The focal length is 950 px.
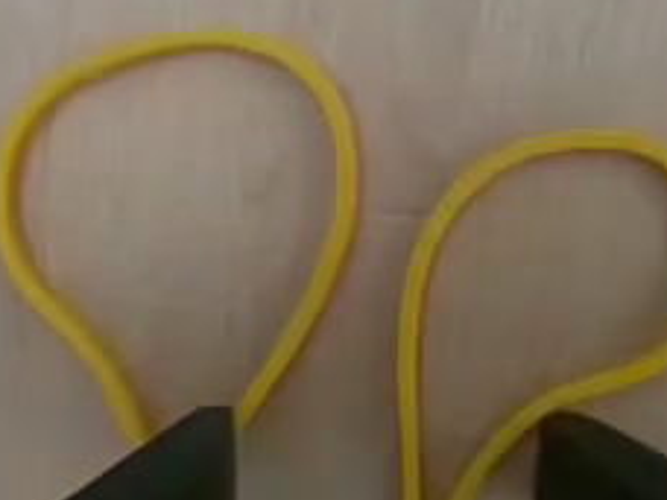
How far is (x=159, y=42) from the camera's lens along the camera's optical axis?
0.314 ft

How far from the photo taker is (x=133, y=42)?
0.097 metres

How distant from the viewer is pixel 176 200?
9.8 cm

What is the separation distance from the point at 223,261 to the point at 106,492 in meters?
0.028

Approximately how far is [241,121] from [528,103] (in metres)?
0.028

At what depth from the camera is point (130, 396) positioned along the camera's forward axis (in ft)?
0.329

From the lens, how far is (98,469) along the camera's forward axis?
103 millimetres

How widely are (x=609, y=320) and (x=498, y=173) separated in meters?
0.018

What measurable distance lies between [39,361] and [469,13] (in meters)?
0.058

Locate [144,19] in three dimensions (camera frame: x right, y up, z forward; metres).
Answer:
(-0.019, 0.023, 0.097)

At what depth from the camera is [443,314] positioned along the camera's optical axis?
0.097 meters

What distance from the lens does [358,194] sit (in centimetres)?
9.6

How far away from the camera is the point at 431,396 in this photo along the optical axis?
0.098 m

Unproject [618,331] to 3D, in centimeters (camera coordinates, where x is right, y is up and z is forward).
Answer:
(2.8, -0.8, 9.5)
